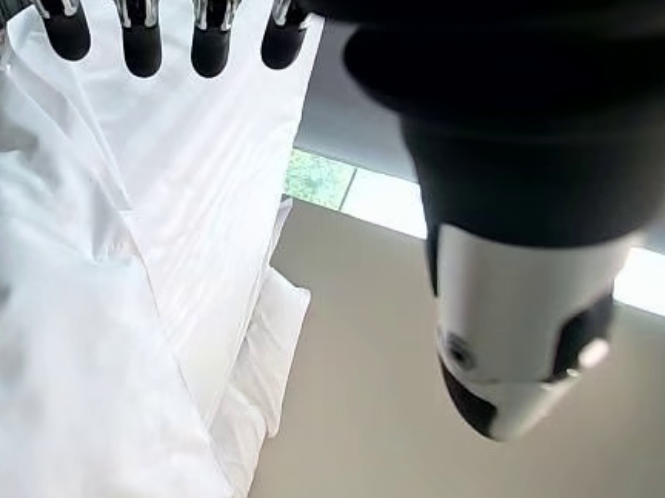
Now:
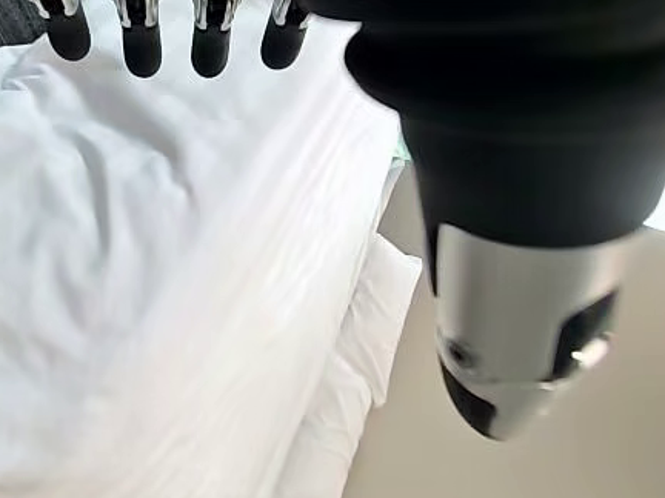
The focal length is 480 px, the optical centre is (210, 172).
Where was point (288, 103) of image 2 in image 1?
[173, 163]
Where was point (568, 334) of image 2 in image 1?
on the gripper
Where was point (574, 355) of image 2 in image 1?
on the gripper
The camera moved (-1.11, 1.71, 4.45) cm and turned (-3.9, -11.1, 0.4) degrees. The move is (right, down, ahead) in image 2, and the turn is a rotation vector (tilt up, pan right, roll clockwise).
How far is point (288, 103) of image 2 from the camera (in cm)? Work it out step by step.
Same point in image 1: (173, 163)
Lens distortion: small
Corrected for the turn = (173, 163) rotated by (3.9, 11.1, -0.4) degrees = (266, 130)
Disparity in y = 130 - 103 = 27 px
Pixels from centre = 130 - 172 = -42 px
Depth = (focal length * move down - pixels from centre * move ahead) / disparity = (480 * 1.71 - (-42) * 4.45) / 27 = (820.8 - (-186.9)) / 27 = 1007.7 / 27 = 37.3 cm
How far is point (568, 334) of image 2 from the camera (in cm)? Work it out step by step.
Same point in image 1: it moves with the camera, so can't triangulate
Depth: about 6.6 cm
